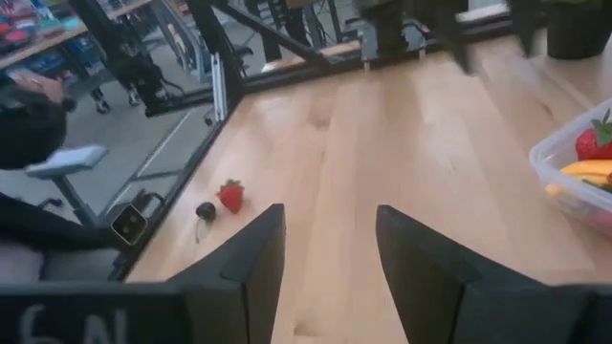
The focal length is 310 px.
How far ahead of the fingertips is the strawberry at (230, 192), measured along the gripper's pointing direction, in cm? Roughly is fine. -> Approx. 28 centimeters.
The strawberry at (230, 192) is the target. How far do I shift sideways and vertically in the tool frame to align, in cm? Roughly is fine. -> 11 centimeters left, 11 centimeters down.
